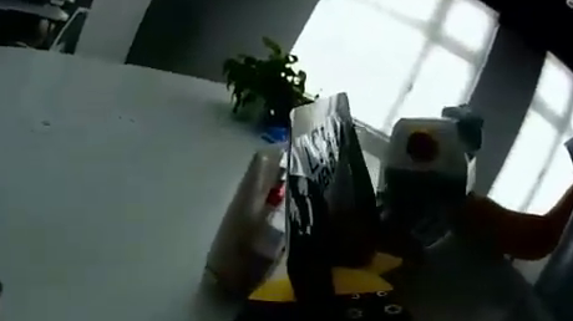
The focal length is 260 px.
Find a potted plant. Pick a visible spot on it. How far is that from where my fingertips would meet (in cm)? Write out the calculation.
Where the fingertips would meet: pixel (306, 248), depth ~ 12.4 cm
Potted plant: pixel (269, 85), depth ~ 102.6 cm
Forward = object depth - fingertip depth = 102.6 - 12.4 = 90.2 cm
Right of the fingertips ~ -16.6 cm
Down from the fingertips ~ -29.6 cm
Straight-line distance = sqrt(forward**2 + right**2 + down**2) = sqrt(90.2**2 + (-16.6)**2 + (-29.6)**2) = 96.4 cm
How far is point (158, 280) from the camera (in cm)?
22.2
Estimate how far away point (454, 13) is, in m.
2.179
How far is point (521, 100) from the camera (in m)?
2.025
